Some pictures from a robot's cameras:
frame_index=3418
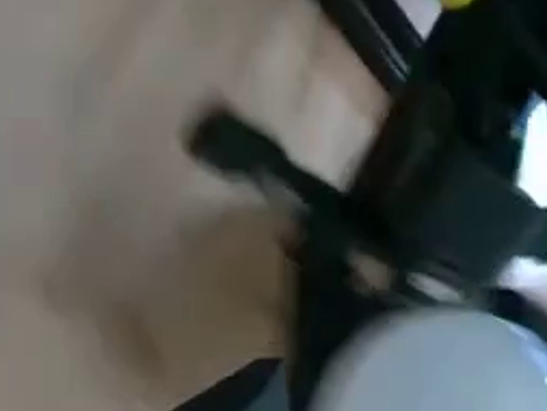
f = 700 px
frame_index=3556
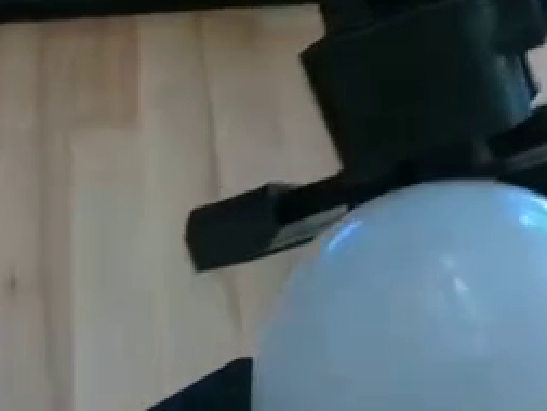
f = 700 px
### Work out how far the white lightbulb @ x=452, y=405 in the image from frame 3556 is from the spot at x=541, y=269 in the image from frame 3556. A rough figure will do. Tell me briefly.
Estimated: 21 millimetres.

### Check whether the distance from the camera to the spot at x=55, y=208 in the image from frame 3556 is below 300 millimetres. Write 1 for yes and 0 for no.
0

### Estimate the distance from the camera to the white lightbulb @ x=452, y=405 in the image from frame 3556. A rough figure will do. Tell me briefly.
Somewhere near 83 millimetres.

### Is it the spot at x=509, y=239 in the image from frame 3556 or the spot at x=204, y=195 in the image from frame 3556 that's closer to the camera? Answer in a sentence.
The closer one is the spot at x=509, y=239 in the image from frame 3556.

